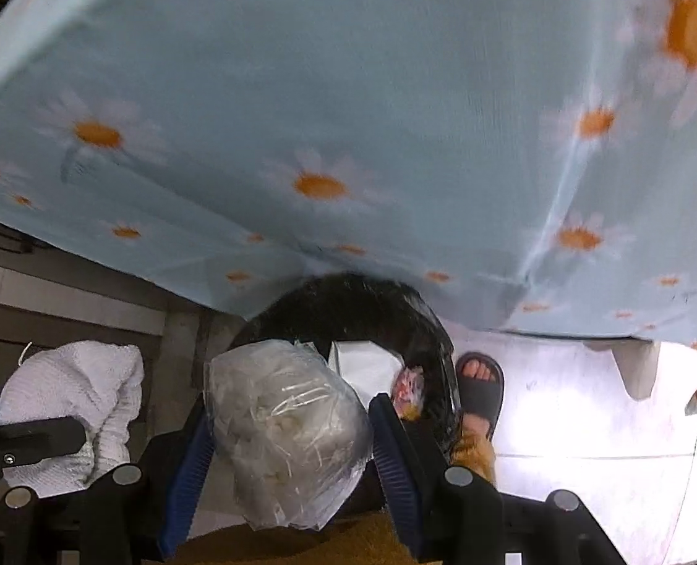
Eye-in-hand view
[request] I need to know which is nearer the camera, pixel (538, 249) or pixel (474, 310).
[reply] pixel (538, 249)
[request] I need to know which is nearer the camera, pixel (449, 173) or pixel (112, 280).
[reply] pixel (449, 173)
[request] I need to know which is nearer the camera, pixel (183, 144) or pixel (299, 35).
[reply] pixel (299, 35)
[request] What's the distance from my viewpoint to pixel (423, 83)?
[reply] 9.2 cm
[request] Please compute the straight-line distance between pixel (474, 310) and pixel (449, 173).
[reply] 25.2 cm
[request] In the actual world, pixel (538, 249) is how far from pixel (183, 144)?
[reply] 18.2 cm
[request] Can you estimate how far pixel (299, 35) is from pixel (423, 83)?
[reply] 3.5 cm
